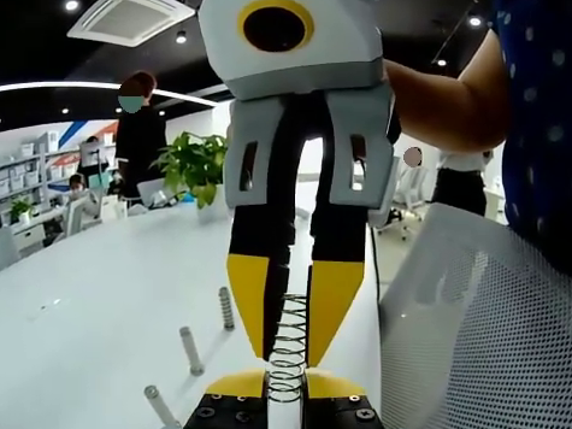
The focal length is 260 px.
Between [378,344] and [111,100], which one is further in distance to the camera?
[111,100]

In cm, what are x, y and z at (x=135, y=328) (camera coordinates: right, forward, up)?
(-21.7, 29.1, -15.4)

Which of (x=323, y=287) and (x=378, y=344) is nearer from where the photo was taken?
(x=323, y=287)

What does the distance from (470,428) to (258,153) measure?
0.744ft

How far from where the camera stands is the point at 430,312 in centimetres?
23.0

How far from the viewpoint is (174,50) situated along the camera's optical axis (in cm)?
338.7

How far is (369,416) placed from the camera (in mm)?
58

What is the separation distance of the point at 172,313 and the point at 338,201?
1.100 ft

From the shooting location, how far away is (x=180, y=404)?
6.96 inches

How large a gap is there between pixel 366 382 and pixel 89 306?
459mm

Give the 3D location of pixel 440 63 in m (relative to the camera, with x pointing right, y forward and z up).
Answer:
(2.711, 3.404, 2.870)

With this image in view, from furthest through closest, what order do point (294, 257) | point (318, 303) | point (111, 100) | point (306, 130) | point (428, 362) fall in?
point (111, 100)
point (294, 257)
point (428, 362)
point (306, 130)
point (318, 303)

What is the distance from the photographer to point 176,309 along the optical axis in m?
0.35

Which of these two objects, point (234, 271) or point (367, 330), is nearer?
point (234, 271)

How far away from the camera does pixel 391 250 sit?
8.994 feet

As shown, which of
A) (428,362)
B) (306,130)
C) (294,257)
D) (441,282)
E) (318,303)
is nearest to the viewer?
(318,303)

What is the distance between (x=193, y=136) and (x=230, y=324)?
755mm

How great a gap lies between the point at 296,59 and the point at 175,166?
0.81 m

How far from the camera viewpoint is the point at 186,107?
19.182 feet

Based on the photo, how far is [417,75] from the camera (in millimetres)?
213

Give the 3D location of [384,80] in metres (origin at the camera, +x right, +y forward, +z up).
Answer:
(0.047, 0.107, 0.068)

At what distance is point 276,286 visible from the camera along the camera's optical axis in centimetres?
10.3

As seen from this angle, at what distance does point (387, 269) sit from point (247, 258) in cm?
244.1
